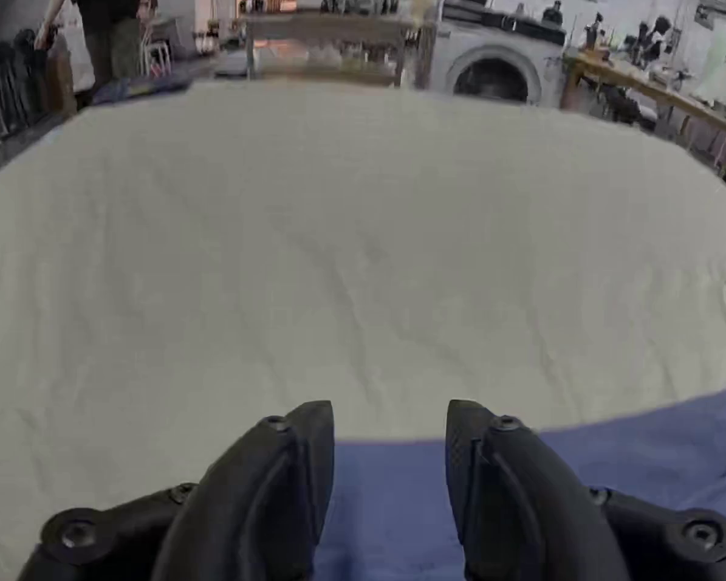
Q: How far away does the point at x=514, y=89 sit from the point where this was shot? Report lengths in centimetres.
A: Approx. 128.7 cm.
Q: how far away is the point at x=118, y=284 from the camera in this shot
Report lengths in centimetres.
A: Approx. 29.7 cm.
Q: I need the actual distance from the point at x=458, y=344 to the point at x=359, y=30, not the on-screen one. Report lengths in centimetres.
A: Approx. 150.1 cm.
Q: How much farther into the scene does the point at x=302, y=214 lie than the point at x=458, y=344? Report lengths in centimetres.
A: Approx. 10.4 cm.
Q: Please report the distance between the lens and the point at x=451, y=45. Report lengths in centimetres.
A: Approx. 114.7 cm.
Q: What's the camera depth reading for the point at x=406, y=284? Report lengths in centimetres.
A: Approx. 33.5 cm.
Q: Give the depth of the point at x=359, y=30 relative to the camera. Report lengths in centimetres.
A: Approx. 122.0 cm.
